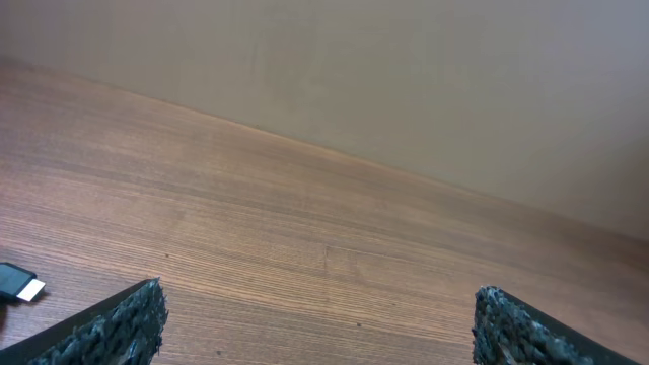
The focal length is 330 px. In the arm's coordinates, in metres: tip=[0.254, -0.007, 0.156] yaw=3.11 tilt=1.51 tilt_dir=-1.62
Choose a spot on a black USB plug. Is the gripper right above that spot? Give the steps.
Black USB plug: pixel (21, 287)
Going straight down, the gripper lands: below the picture
Offset right in the picture ~ -0.173 m
Offset up in the picture ~ 0.098 m
Picture right, in the arm's axes = (cos(yaw), sin(yaw)) = (cos(3.11), sin(3.11)) = (-1.000, 0.032)
Picture up, in the arm's axes = (-sin(yaw), cos(yaw)) = (-0.032, -1.000)
Move = offset right * picture right + offset up * picture up = -0.173 * (-1.000, 0.032) + 0.098 * (-0.032, -1.000) = (0.170, -0.104) m
Goal = tip + move = (0.254, -0.007) + (0.170, -0.104) = (0.424, -0.111) m
Length of the move = sqrt(0.170**2 + (-0.104)**2) = 0.199 m
Lined up (within 0.02 m)? 0.199 >= 0.02, so no
